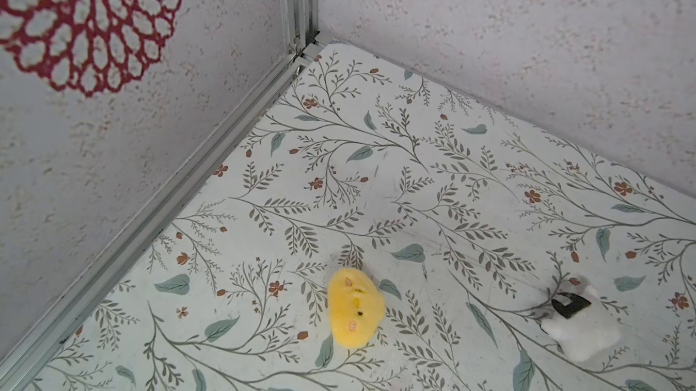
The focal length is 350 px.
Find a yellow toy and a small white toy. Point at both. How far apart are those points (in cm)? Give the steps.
Yellow toy: at (353, 316), depth ≈ 28.2 cm
Small white toy: at (576, 327), depth ≈ 27.6 cm
Gap in the image plane ≈ 17.8 cm
Depth gap = 28.2 - 27.6 = 0.6 cm
Total distance = √(gap in the image plane² + depth gap²) = √(17.8² + 0.6²) = 17.8 cm
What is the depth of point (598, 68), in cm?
35.1
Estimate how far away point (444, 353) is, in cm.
29.2
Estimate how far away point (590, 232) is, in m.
0.335
